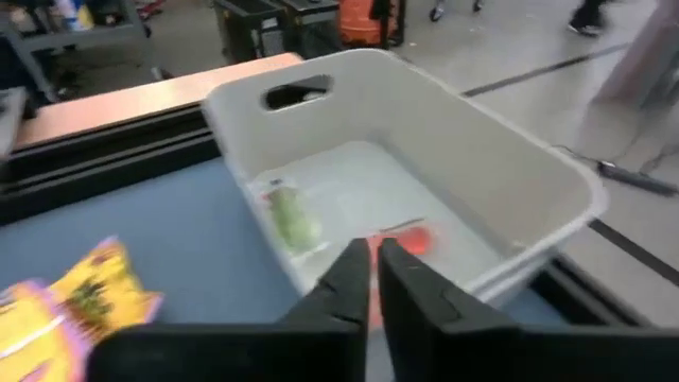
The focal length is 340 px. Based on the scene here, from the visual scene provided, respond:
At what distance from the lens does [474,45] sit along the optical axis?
2.68m

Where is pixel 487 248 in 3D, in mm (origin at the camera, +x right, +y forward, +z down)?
(92, 218, 35)

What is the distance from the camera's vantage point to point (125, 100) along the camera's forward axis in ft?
1.16

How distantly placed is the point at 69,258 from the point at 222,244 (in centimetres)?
9.6

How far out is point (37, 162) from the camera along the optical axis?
0.27 meters

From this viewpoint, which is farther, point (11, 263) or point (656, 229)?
point (656, 229)

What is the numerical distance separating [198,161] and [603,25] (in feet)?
12.64

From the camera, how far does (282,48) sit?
178.1cm

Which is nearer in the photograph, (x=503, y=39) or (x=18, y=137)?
(x=18, y=137)

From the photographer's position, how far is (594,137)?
175.7cm

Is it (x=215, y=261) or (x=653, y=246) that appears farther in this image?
(x=653, y=246)

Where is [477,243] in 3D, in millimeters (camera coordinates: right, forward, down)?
(88, 221, 32)

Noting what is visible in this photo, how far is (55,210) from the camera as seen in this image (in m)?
0.25

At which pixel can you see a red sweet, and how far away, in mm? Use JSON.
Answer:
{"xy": [417, 239], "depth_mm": 223}

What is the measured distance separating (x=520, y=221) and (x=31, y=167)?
1.149 ft

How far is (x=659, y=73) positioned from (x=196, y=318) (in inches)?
100.81

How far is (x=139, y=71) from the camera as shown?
2319 millimetres

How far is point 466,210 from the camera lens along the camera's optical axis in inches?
9.23
